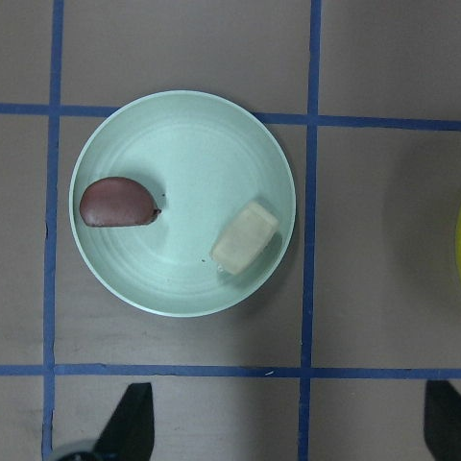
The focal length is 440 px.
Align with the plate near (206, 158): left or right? left
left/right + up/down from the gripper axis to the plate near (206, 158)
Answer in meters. 0.054m to the left, then 0.098m up
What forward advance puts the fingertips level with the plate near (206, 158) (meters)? 0.266m
